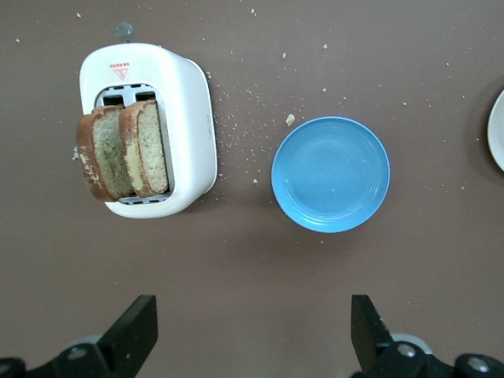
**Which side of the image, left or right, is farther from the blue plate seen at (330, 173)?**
Left.

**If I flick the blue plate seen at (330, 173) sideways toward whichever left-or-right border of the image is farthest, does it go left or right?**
Left.

